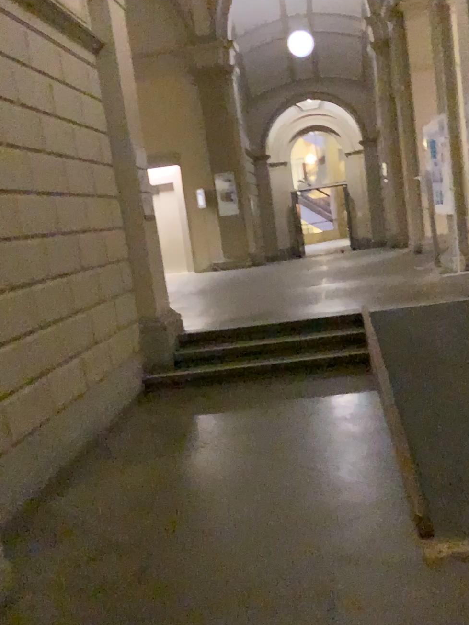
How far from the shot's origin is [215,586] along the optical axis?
2.96m

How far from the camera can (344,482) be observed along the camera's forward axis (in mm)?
3859

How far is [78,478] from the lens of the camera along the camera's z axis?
453cm

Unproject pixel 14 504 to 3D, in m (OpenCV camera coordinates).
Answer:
(-1.13, 0.99, 3.95)

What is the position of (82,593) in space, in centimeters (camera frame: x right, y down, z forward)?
(-61, 113, 305)

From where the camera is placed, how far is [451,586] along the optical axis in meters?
2.70

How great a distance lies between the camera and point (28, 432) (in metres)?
4.34

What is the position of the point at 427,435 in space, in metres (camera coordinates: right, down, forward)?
(1.04, 0.67, 4.05)

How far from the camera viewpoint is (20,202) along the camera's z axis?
15.2 feet

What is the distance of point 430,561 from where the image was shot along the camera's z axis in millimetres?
2903

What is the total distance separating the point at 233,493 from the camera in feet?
12.9

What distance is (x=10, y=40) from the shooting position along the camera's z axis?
15.6ft
